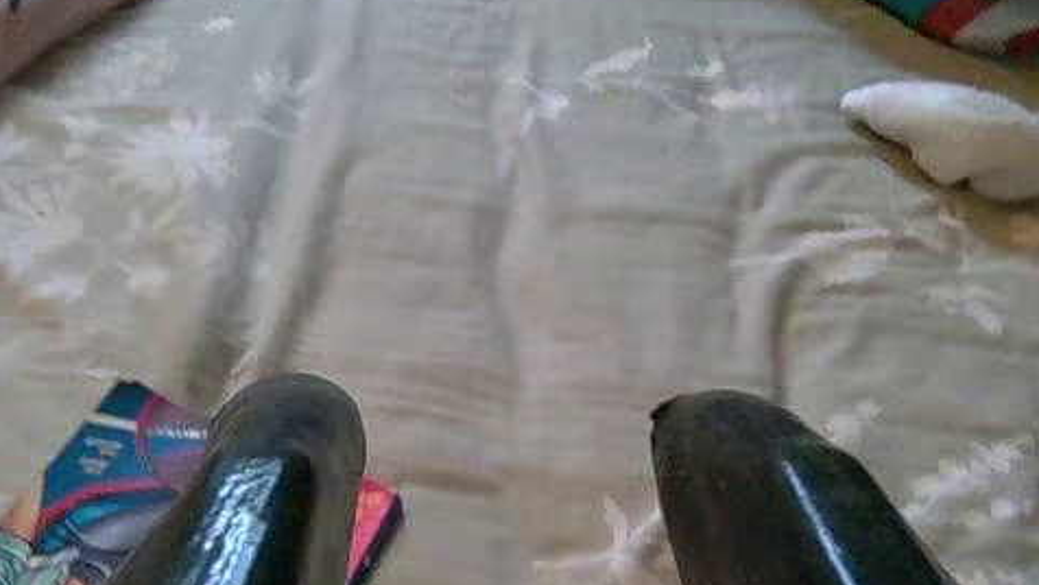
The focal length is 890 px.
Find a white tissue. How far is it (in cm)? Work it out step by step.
Pixel: (961, 132)
Endpoints: (959, 179), (975, 91)
Apparent span = √((975 - 959)² + (179 - 91)²) = 89 px
Real span ≈ 5.5 cm
Depth = focal length × real span / apparent span = 890 × 5.5 / 89 = 55.0 cm
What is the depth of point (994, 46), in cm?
62.4
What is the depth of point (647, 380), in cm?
45.7
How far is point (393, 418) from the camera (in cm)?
43.2
